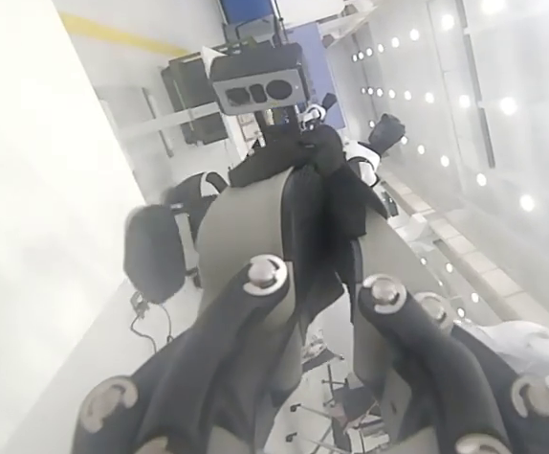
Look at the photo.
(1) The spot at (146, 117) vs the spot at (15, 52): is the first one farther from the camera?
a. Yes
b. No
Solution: a
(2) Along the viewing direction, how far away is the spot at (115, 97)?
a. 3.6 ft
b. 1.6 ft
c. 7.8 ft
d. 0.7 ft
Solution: c
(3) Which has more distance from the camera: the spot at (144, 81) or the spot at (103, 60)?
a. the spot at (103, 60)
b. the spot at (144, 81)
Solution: b
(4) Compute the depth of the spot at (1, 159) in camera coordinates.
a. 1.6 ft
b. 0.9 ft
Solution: a
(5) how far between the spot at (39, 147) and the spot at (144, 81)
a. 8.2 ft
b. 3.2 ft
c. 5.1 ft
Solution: a
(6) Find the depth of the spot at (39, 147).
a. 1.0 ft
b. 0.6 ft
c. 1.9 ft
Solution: c
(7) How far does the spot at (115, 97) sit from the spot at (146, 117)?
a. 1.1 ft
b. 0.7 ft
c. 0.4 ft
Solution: a
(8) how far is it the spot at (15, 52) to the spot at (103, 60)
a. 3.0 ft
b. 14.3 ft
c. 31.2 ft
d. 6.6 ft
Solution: d
